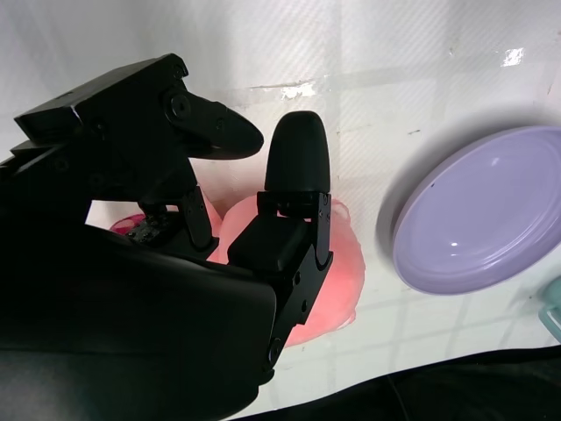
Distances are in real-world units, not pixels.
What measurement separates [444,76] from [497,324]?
38.5 centimetres

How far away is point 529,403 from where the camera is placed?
2.365 feet

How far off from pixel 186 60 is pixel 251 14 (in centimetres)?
5.1

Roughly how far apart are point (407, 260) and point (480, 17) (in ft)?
0.70

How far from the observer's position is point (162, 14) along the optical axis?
205 mm

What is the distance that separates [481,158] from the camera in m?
0.30

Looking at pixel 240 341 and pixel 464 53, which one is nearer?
pixel 240 341

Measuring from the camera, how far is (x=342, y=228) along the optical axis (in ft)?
0.78

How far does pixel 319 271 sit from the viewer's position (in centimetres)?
13.1

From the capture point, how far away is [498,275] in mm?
376

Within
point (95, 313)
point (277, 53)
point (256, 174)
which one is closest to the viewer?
point (95, 313)

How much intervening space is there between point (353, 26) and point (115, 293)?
0.23 metres

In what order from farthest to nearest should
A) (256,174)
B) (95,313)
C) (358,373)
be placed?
(358,373), (256,174), (95,313)

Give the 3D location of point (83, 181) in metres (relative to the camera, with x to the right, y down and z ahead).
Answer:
(-0.039, -0.006, 0.067)

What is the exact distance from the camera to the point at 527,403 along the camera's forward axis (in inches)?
28.37

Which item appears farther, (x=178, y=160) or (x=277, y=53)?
(x=277, y=53)

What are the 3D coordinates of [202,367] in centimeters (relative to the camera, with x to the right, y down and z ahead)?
(-1.7, 3.2, 7.2)

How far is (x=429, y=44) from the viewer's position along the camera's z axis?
0.24 meters

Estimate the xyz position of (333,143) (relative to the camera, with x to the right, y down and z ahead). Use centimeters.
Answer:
(4.1, -5.6, 27.9)

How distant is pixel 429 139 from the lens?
0.29 metres

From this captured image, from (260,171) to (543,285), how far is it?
0.41m

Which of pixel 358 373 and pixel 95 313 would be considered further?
pixel 358 373

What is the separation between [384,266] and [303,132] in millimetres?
273
